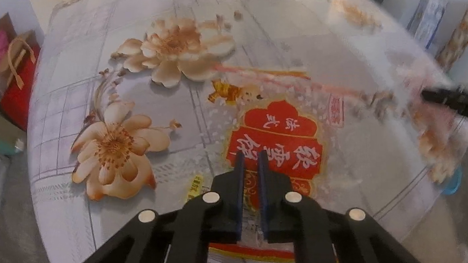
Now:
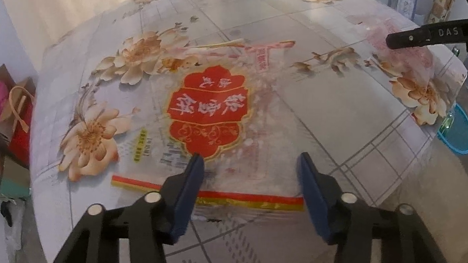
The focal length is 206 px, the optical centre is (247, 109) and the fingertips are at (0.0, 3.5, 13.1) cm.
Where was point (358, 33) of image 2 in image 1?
[397, 75]
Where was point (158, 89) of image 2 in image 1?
[202, 104]
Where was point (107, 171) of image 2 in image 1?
[140, 196]
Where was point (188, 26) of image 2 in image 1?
[231, 23]
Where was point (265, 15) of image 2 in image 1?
[312, 30]
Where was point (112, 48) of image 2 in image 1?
[138, 28]
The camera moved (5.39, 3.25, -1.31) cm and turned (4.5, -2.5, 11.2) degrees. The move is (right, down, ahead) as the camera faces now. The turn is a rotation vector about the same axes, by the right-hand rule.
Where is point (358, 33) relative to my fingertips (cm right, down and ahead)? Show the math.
Same point in image 1: (397, 75)
Lens distortion: too large to triangulate
Depth by eye ≈ 23.0 cm
Right of the camera ≈ 14.6 cm
Down from the camera ≈ -10.0 cm
Offset = (right, down, depth) - fingertips = (14.6, -10.0, 23.0) - (0.0, 3.5, 13.1) = (14.6, -13.5, 9.9) cm
Between the fingers? no
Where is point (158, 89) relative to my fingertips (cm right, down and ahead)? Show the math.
Same point in image 1: (202, 104)
Lens distortion: too large to triangulate
Depth by eye ≈ 17.8 cm
Right of the camera ≈ -8.3 cm
Down from the camera ≈ -1.8 cm
Offset = (right, down, depth) - fingertips = (-8.3, -1.8, 17.8) - (0.0, 3.5, 13.1) = (-8.3, -5.3, 4.7) cm
Between the fingers? no
